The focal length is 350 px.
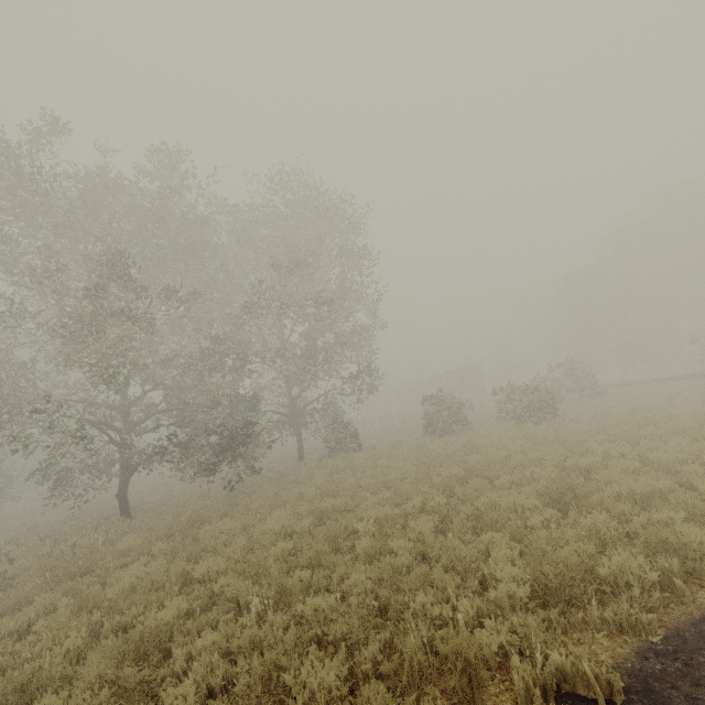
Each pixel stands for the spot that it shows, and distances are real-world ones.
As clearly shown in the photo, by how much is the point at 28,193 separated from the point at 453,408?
22.4m

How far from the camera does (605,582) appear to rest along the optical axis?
4574 mm

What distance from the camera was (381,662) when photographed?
4.18 metres

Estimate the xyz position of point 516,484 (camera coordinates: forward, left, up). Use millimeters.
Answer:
(10203, -4735, -3810)

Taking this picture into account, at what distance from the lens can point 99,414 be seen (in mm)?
19734

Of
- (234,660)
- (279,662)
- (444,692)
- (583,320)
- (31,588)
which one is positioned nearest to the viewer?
(444,692)

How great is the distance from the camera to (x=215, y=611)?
19.4 ft

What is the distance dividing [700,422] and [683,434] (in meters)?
3.27

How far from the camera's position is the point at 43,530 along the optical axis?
1645 centimetres

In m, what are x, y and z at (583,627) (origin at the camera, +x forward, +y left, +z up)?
(4.36, -2.85, -3.40)

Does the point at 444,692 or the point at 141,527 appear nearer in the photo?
the point at 444,692

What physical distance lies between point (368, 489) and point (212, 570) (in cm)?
552

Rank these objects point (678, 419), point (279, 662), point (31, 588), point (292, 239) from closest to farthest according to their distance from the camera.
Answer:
point (279, 662), point (31, 588), point (678, 419), point (292, 239)

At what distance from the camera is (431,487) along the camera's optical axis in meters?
11.5

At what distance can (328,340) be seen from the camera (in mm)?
17641

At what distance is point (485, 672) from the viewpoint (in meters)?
3.45

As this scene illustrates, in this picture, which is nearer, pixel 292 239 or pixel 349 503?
pixel 349 503

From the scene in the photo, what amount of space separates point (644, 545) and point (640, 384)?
24314mm

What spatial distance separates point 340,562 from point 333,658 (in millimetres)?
2166

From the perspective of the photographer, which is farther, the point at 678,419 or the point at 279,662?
the point at 678,419

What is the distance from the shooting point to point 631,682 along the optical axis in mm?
3570

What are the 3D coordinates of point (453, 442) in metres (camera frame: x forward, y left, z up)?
(17.48, -5.00, -4.45)
